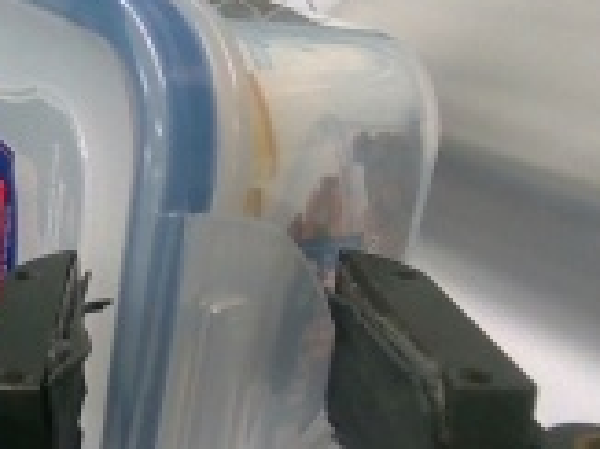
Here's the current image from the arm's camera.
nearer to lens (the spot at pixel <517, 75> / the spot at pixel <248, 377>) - The spot at pixel <248, 377>.
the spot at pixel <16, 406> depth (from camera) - 7 cm.
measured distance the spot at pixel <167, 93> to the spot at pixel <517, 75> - 28 cm.
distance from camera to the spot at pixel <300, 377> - 11 cm.
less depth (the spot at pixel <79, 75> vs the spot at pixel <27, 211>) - The spot at pixel <79, 75>.
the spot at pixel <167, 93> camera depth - 9 cm.
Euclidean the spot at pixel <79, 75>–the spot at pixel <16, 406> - 5 cm.
